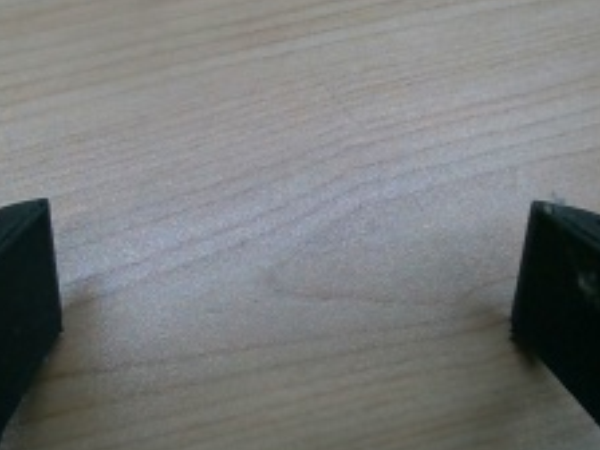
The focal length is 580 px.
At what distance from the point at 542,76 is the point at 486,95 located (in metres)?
0.015

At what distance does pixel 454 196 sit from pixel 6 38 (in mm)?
104

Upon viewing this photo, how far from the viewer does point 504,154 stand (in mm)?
125

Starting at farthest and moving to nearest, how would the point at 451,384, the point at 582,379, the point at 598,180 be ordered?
the point at 598,180 → the point at 451,384 → the point at 582,379

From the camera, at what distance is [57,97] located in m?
0.119

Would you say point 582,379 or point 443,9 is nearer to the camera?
point 582,379

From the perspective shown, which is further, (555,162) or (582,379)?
(555,162)

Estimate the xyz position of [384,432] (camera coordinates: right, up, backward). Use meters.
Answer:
(0.013, -0.034, -0.098)

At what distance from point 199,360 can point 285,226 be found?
0.030 meters

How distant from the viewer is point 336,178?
11.8 centimetres

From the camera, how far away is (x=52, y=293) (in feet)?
0.276

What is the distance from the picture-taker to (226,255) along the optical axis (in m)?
0.108

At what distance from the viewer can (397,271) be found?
0.111 m

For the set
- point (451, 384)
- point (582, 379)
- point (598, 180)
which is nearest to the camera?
point (582, 379)

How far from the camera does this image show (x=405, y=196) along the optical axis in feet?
0.388

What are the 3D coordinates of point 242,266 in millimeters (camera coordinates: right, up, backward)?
(-11, -8, -108)

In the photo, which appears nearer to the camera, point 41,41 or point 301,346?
point 301,346

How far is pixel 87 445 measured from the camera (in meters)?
0.091

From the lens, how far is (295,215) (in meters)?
0.114

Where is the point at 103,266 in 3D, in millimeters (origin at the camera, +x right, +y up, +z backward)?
(-36, -8, -105)

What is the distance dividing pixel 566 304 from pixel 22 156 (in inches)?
3.93

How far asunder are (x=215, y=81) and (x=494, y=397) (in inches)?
3.24
